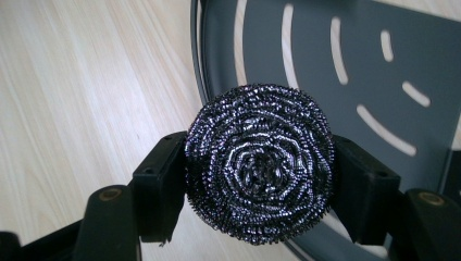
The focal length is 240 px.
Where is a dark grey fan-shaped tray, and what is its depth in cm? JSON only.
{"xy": [383, 86], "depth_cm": 18.6}
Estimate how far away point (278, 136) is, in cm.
6.7
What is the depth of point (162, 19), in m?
0.20
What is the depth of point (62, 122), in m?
0.20
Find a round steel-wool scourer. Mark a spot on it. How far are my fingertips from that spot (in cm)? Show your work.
Where the fingertips would meet: pixel (248, 148), depth: about 11.2 cm
Round steel-wool scourer: pixel (260, 147), depth: about 6.7 cm
Forward = object depth - fingertip depth = 6.7 - 11.2 = -4.5 cm
Right of the fingertips: about 0.0 cm
Down from the fingertips: about -0.4 cm
Straight-line distance = sqrt(forward^2 + right^2 + down^2) = sqrt((-4.5)^2 + 0.0^2 + (-0.4)^2) = 4.5 cm
